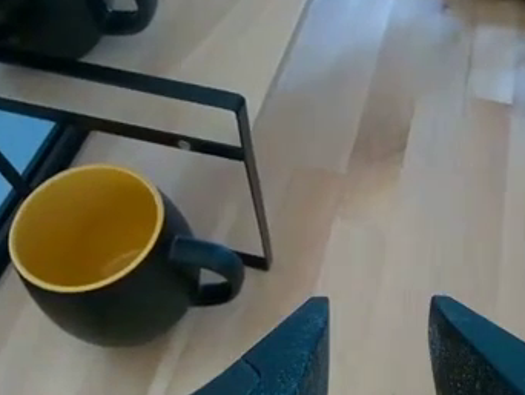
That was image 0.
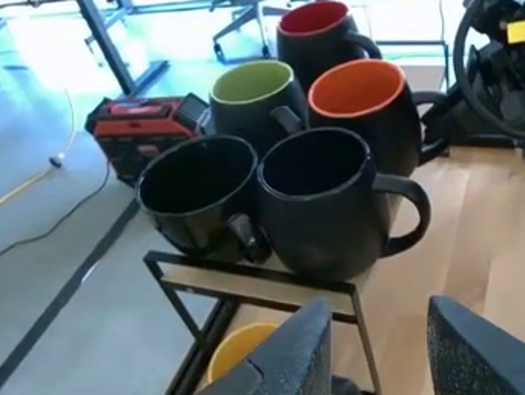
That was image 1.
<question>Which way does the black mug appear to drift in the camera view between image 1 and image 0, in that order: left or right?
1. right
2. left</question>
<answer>2</answer>
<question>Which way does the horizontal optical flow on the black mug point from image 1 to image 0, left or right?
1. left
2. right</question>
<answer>1</answer>
